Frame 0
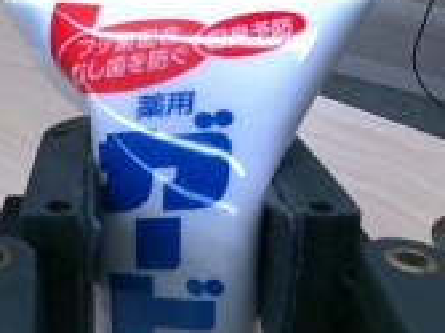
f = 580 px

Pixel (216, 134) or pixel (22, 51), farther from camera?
pixel (22, 51)
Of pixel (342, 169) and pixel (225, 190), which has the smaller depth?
pixel (225, 190)
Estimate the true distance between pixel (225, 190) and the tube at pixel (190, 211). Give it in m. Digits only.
0.006
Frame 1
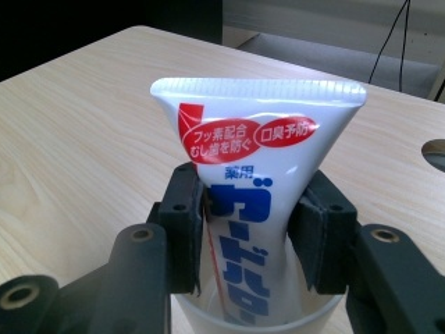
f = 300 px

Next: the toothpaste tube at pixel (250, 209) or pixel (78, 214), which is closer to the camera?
toothpaste tube at pixel (250, 209)
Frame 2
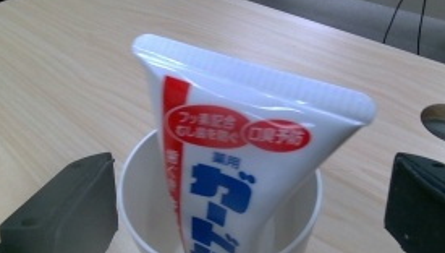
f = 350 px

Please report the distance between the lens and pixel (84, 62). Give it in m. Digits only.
0.375
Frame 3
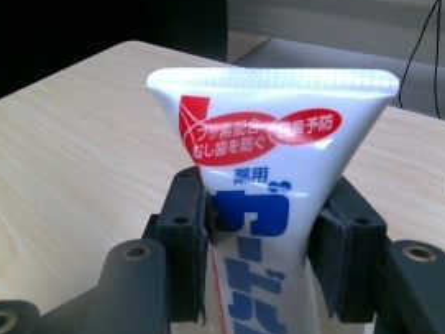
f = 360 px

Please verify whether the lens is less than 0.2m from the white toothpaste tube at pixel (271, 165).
Yes
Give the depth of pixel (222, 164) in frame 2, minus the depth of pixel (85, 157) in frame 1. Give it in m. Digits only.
-0.213
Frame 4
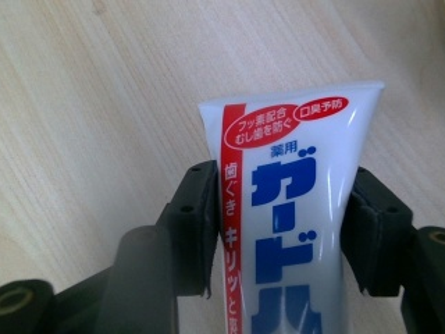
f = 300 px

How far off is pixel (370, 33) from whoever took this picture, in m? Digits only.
0.112
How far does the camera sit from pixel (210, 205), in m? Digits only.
0.080
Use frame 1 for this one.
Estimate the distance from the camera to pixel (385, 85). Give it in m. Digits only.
1.325
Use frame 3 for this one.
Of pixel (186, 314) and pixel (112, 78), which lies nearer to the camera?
pixel (186, 314)
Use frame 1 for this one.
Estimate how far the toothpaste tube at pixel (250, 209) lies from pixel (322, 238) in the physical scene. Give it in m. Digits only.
0.021
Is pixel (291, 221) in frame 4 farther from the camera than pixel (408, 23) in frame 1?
No
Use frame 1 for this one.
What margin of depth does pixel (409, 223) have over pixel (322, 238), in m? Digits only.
0.148
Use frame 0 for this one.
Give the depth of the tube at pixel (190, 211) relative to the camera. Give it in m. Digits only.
0.086
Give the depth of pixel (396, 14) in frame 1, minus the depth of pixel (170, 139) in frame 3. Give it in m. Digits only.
0.756
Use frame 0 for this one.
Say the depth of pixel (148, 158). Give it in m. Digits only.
0.085
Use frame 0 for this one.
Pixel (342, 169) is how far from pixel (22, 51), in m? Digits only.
0.324
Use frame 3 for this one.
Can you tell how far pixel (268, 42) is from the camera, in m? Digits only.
1.974
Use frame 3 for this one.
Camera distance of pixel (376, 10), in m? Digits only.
1.239
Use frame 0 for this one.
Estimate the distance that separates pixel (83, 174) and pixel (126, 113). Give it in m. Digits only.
0.011
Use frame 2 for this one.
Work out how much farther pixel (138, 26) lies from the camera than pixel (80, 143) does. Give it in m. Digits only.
0.140
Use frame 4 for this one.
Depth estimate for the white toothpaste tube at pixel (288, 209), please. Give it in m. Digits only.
0.072
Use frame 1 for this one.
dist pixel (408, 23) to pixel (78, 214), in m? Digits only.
1.326
